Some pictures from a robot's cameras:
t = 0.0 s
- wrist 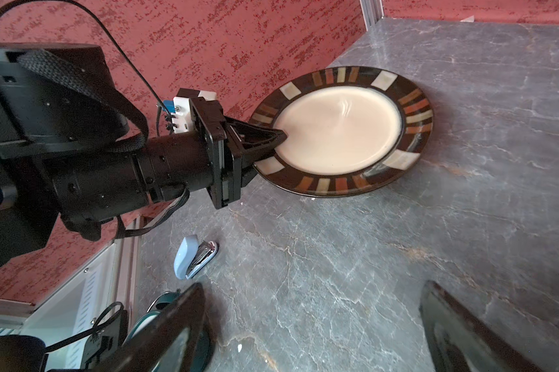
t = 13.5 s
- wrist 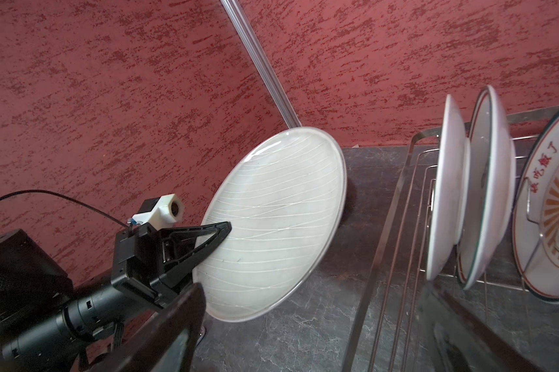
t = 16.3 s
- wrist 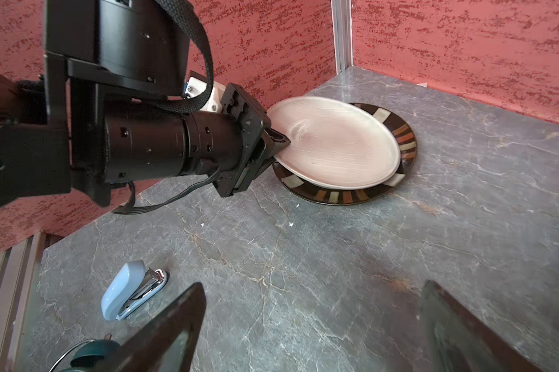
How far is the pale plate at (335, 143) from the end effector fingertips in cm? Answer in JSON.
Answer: {"result_cm": 27.6}
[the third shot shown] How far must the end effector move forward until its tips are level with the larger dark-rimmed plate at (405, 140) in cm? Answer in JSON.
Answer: {"result_cm": 25.8}
